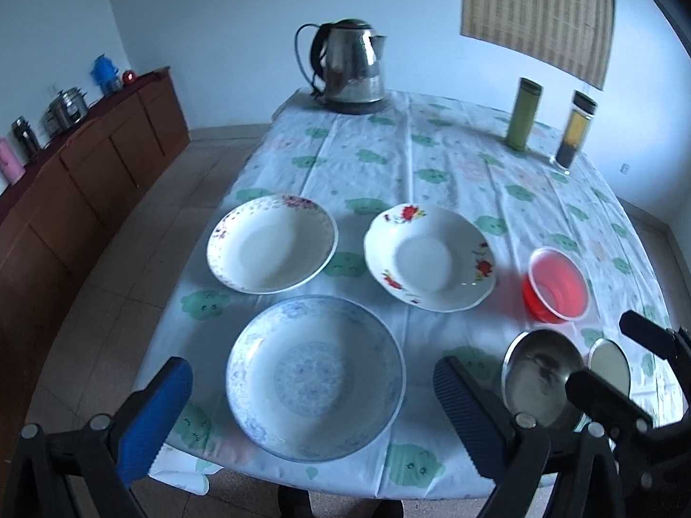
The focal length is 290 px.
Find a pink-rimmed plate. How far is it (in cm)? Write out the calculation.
Position in the image: (272, 243)
Edge pixels: (207, 263), (336, 224)
Size in pixels = √((336 − 207)² + (263 − 224)²) = 135 px
Physical size ≈ 17.7 cm
Depth = focal length × physical size ÷ size in pixels = 290 × 17.7 ÷ 135 = 38.0 cm
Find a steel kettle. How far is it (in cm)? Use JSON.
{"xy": [351, 69], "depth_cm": 56.8}
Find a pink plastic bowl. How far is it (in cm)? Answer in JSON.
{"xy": [556, 290], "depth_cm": 31.5}
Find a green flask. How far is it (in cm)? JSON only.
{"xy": [522, 114], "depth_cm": 46.7}
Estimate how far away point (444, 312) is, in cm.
29.6
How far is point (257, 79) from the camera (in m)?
1.793
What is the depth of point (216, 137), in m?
2.271
